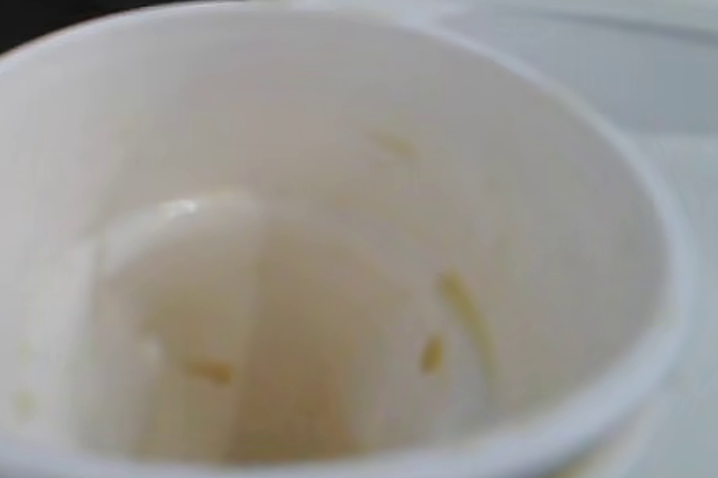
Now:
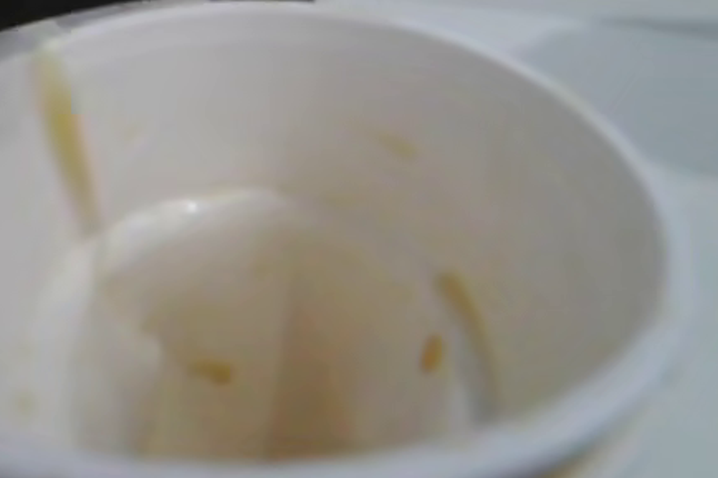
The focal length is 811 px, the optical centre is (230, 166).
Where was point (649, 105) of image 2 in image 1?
[584, 73]
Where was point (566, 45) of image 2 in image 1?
[524, 27]
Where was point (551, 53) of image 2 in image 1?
[511, 32]
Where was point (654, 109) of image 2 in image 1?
[587, 77]
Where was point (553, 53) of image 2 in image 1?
[512, 32]
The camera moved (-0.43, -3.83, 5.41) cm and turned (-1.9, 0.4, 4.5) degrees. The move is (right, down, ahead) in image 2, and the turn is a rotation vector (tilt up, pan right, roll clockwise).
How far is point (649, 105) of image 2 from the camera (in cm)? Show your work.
Match in image 1: (584, 73)
Lens distortion: small
Corrected for the turn = (584, 73) rotated by (1.9, -0.4, -4.5) degrees = (570, 19)
Parallax in y = 19 - 105 = -86 px
Pixels from centre = 19 - 166 = -147 px
Depth = (focal length * move down - pixels from centre * move ahead) / parallax = (811 * (-3.83) - (-147) * 5.41) / (-86) = (-3106.13 - (-795.27)) / (-86) = -2310.86 / (-86) = 26.9 cm
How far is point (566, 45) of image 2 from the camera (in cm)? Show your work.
Match in image 1: (524, 27)
Lens distortion: small
Corrected for the turn = (524, 27) rotated by (1.9, -0.4, -4.5) degrees = (507, -23)
Parallax in y = -23 - 45 = -68 px
Pixels from centre = -23 - 166 = -189 px
Depth = (focal length * move down - pixels from centre * move ahead) / parallax = (811 * (-3.83) - (-189) * 5.41) / (-68) = (-3106.13 - (-1022.49)) / (-68) = -2083.64 / (-68) = 30.6 cm
